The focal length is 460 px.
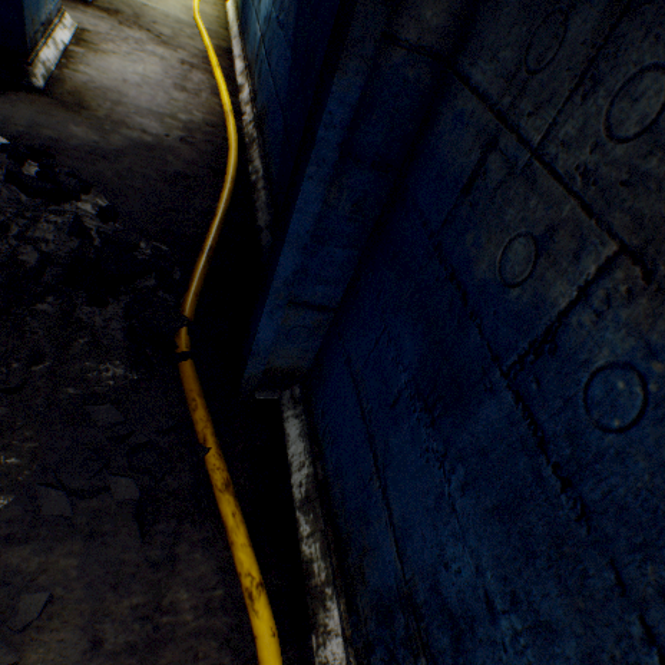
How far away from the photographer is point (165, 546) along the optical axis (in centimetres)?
167

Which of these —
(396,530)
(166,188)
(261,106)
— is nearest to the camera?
(396,530)

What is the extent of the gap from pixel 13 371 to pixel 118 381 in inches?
15.3

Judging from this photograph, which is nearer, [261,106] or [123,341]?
[123,341]

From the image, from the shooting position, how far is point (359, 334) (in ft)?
5.65

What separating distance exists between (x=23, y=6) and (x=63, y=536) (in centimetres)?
367

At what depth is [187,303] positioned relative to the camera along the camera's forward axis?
100.0 inches

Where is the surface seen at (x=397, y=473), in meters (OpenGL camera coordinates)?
(0.20, -0.43, -1.34)

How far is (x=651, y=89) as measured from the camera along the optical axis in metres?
0.76

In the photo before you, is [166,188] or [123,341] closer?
[123,341]

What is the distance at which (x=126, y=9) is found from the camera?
18.9 ft

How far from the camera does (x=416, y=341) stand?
1335 millimetres

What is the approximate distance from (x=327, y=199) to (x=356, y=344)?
1.71ft

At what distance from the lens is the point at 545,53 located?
1.00m

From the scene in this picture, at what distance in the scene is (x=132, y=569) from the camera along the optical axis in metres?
1.58

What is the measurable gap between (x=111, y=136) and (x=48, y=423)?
2.57 meters

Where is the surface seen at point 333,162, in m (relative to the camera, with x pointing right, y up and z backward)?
(0.01, 0.52, -1.49)

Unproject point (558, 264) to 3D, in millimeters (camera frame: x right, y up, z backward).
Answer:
(438, 129, -885)

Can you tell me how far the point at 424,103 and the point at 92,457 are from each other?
1.72 m

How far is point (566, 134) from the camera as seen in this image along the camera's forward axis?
914 millimetres

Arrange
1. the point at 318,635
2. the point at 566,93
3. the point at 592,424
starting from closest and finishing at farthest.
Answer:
the point at 592,424, the point at 566,93, the point at 318,635

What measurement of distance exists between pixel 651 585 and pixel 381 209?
1.34m

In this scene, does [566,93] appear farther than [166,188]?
No
